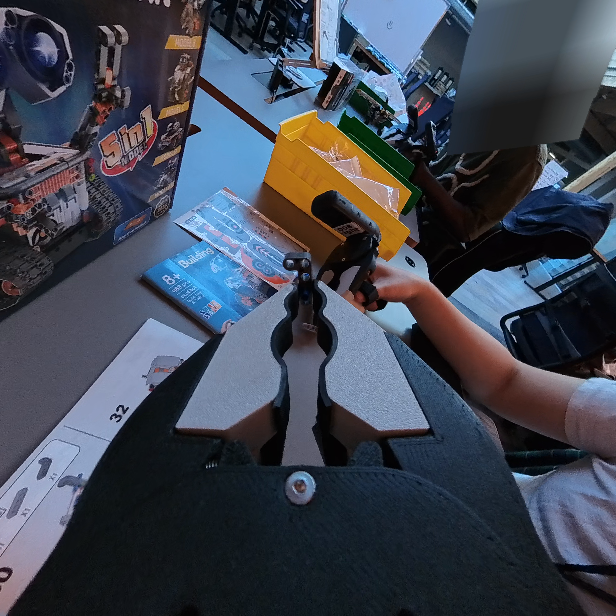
[request] How far back from the lens is the blue booklet located at (206, 290)? In cm, please. Leave out the unit.
[reply] 28.9
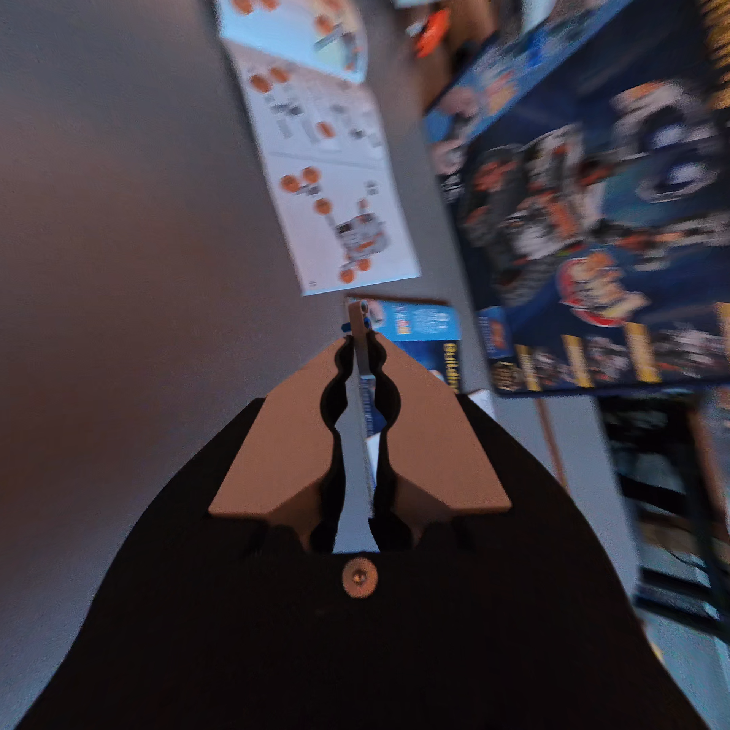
[request] How far back from the lens is the grey table located at (138, 197)? In cm, please. Leave out the unit.
[reply] 17.0
